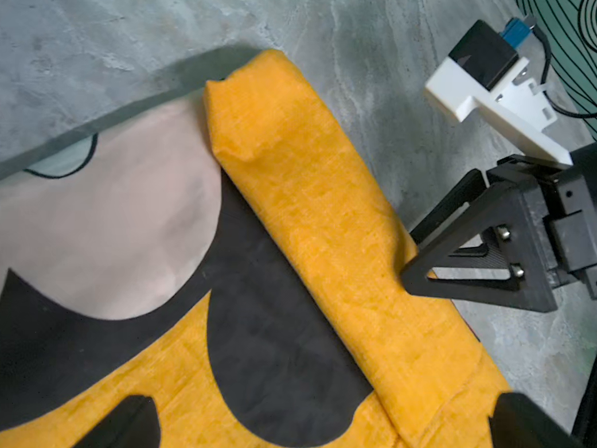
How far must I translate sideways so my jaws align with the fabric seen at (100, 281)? left 4.2 inches
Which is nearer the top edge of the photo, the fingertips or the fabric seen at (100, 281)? the fabric seen at (100, 281)
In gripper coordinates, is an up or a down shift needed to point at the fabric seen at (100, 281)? down
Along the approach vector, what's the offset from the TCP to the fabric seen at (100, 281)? 3.2 inches
